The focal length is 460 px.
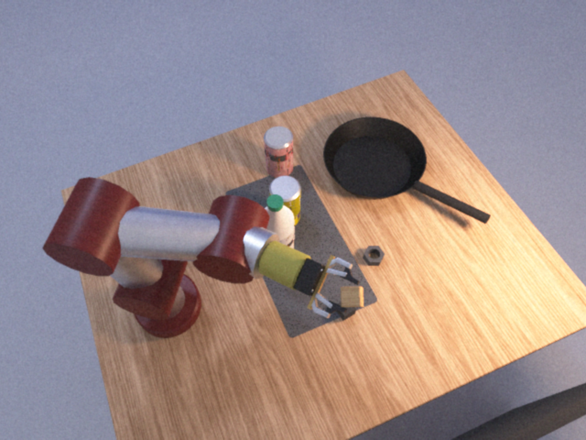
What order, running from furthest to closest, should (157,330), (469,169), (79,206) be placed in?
(469,169)
(157,330)
(79,206)

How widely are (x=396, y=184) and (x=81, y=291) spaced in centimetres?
120.8

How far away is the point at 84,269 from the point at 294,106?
1572 millimetres

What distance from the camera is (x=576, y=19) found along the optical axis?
2378mm

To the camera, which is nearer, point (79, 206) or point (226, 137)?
point (79, 206)

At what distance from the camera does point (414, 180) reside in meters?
1.087

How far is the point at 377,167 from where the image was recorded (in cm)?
113.7

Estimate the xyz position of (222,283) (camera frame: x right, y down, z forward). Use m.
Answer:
(-0.152, 0.137, 0.988)

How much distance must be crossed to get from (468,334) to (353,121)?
1.824 feet

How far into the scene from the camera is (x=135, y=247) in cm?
67.8

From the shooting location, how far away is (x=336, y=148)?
1.159 meters

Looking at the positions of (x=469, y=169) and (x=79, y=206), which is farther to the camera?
(x=469, y=169)

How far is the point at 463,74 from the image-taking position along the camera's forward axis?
7.200 feet

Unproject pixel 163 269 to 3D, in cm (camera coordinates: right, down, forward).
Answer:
(-22.9, 8.7, 80.3)

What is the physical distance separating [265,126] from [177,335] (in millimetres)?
584

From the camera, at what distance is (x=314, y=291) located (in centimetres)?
71.4

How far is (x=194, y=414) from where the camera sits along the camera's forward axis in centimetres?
85.6

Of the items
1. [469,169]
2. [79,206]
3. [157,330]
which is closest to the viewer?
[79,206]

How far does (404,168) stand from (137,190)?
65.1cm

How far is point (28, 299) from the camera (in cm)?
163.6

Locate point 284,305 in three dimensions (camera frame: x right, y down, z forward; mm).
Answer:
(-19, 179, 964)

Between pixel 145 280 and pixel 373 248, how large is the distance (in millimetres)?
489

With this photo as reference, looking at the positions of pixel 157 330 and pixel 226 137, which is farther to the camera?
pixel 226 137
